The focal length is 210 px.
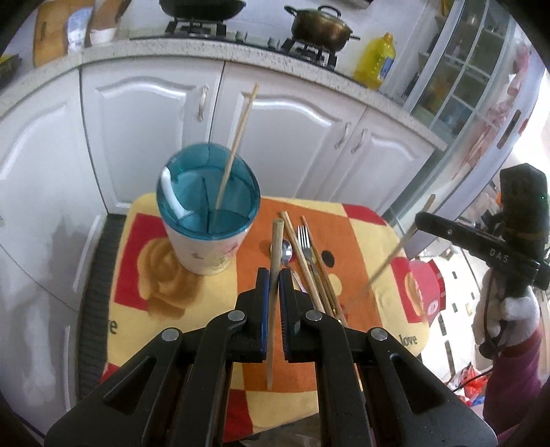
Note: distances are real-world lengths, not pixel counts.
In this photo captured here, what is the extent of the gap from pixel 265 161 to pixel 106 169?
0.599m

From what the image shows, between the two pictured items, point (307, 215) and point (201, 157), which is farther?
point (307, 215)

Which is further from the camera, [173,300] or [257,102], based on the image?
[257,102]

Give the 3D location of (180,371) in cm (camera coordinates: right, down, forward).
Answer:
(-3.1, 5.1, 5.5)

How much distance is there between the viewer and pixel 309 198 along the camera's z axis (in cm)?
86.3

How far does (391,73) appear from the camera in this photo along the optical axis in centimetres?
86.6

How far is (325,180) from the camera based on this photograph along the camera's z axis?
0.790 meters

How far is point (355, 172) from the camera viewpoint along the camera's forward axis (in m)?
0.770

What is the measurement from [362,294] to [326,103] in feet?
1.709

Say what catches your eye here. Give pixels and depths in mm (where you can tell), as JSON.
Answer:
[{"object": "checked cloth", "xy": [361, 240], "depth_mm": 442}, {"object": "holder", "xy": [206, 220], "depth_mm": 245}, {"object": "white-handled utensil", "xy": [170, 196], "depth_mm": 219}, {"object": "wooden chopstick", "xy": [275, 275], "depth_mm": 117}, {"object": "fork", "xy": [305, 240], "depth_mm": 386}, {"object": "spoon", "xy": [286, 252]}]

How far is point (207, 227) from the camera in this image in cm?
24.8

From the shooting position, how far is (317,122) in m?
0.590

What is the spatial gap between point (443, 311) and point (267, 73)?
1143 millimetres

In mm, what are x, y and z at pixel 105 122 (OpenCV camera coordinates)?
(-524, -320, 450)

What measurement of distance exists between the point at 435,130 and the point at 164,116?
1.122m

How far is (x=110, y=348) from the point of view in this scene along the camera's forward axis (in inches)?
6.93

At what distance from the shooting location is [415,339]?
311 mm
